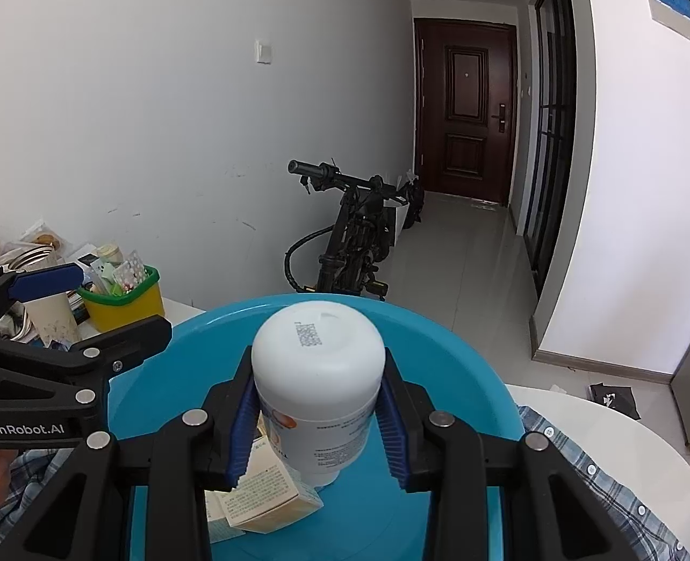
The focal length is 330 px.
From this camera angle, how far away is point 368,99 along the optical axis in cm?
210.2

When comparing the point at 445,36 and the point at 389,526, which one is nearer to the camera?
the point at 389,526

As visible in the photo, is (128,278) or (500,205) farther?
(500,205)

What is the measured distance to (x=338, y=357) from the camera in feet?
0.306

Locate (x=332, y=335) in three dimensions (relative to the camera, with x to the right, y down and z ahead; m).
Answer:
(-0.004, 0.016, 0.097)

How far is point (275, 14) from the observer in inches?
39.16

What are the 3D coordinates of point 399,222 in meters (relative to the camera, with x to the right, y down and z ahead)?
(0.428, -0.454, 2.551)

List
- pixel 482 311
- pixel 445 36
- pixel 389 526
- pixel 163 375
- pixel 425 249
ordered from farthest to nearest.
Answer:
pixel 445 36
pixel 425 249
pixel 482 311
pixel 163 375
pixel 389 526

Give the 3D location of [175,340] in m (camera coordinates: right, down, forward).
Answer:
(-0.168, 0.062, 0.297)

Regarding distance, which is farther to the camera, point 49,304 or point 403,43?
point 403,43

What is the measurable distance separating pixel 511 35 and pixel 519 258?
2579 mm

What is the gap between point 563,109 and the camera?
159.8 cm

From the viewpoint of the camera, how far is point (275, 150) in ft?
4.158

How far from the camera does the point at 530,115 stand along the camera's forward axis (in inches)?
94.35

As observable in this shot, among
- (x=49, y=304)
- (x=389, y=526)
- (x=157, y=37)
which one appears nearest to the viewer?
(x=389, y=526)

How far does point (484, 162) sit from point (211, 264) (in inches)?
136.02

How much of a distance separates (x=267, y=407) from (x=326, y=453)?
26 millimetres

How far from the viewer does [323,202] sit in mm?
1773

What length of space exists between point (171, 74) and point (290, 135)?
2.260ft

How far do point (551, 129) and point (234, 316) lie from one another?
8.664 feet

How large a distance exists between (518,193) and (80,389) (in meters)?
3.609

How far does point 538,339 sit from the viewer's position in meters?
1.432

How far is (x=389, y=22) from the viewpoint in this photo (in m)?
2.220
